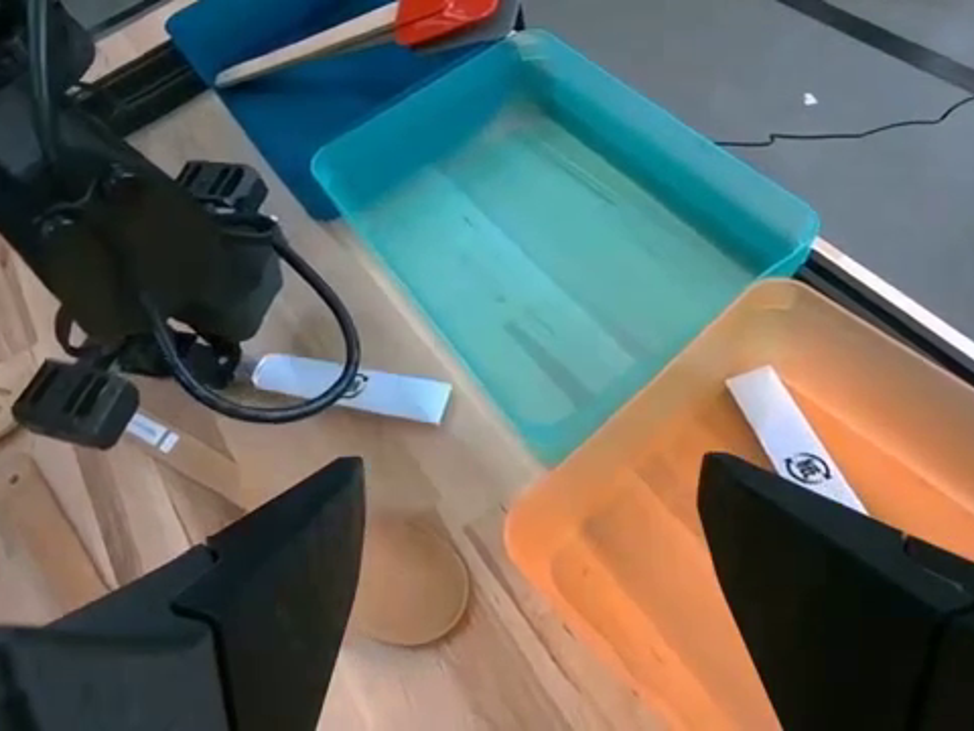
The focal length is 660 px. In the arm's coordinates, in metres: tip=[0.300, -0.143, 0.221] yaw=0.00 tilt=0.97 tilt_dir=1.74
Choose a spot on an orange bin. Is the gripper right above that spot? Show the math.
Orange bin: at (962, 476)
Spot straight below the gripper: (622, 686)
Gap right in the picture ~ 0.167 m
Gap up in the picture ~ 0.083 m
Picture right, in the arm's axes = (cos(yaw), sin(yaw)) = (cos(0.00), sin(0.00)) = (1.000, 0.000)
Picture up, in the arm's axes = (-sin(yaw), cos(yaw)) = (0.000, 1.000)
Move = gap right * picture right + gap up * picture up = 0.167 * (1.000, 0.000) + 0.083 * (0.000, 1.000) = (0.167, 0.083) m
Goal = tip + move = (0.300, -0.143) + (0.167, 0.083) = (0.467, -0.060) m
Distance to move = sqrt(0.167**2 + 0.083**2) = 0.186 m
Lined up (within 0.02 m)? 0.186 >= 0.02, so no
